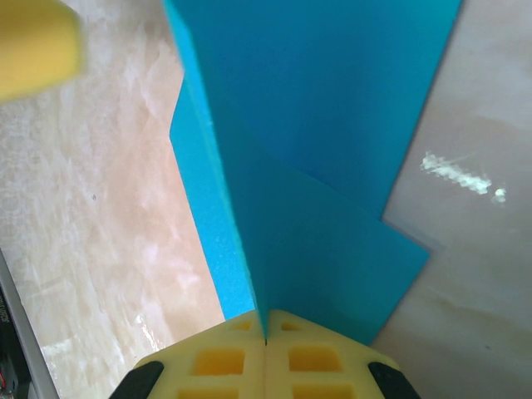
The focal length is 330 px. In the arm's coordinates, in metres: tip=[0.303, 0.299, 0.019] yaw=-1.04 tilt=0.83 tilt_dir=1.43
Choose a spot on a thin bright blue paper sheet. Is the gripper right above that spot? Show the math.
Thin bright blue paper sheet: at (302, 97)
Where the gripper would land: (291, 316)
Gap right in the image ≈ 0.011 m
Gap up in the image ≈ 0.063 m
Image right, in the arm's axes = (cos(yaw), sin(yaw)) = (cos(-1.04), sin(-1.04)) = (0.506, -0.862)
Image up, in the arm's axes = (-sin(yaw), cos(yaw)) = (0.862, 0.506)
Move = gap right × image right + gap up × image up = 0.011 × (0.506, -0.862) + 0.063 × (0.862, 0.506) = (0.060, 0.022) m
New position = tip + move = (0.303, 0.299) + (0.060, 0.022) = (0.363, 0.321) m
Length of the move = √(0.060² + 0.022²) = 0.064 m
Lined up (within 0.02 m)? 0.064 ≥ 0.02, so no
